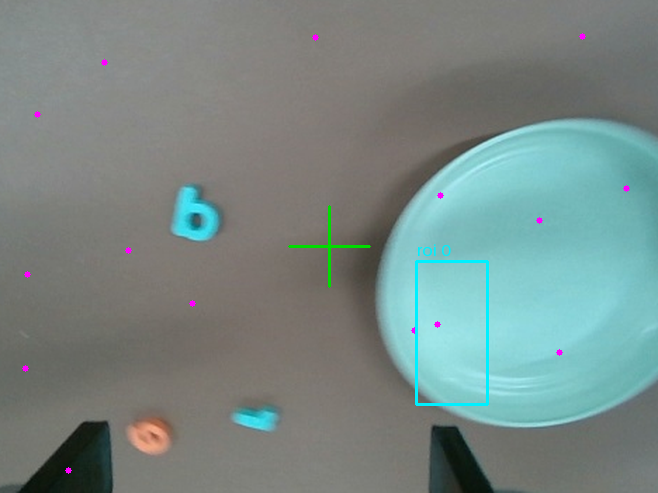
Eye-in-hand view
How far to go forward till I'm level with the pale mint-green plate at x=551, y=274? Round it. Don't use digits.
eighteen centimetres
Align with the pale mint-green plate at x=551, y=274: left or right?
right
